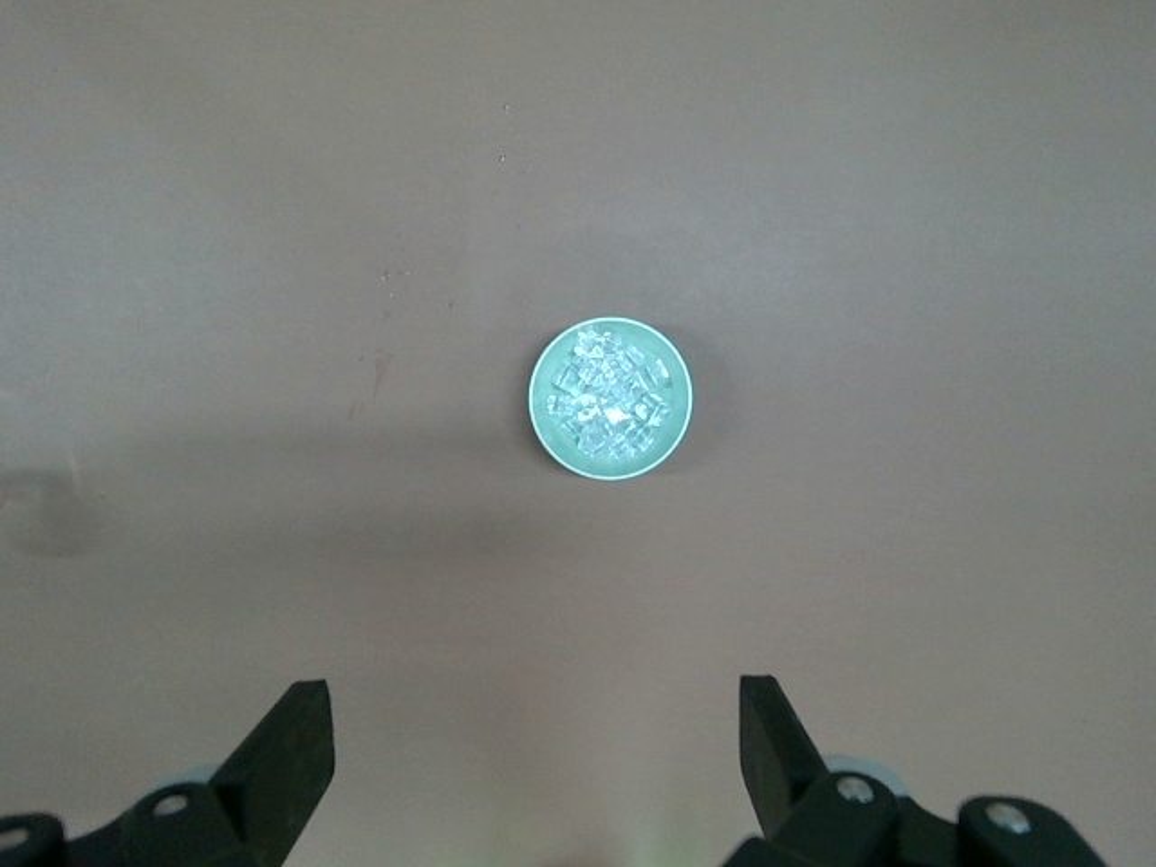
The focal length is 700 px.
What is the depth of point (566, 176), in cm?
60.0
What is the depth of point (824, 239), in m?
0.606
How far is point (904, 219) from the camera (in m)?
0.603
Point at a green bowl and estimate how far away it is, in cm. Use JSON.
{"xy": [604, 468], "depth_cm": 60.3}
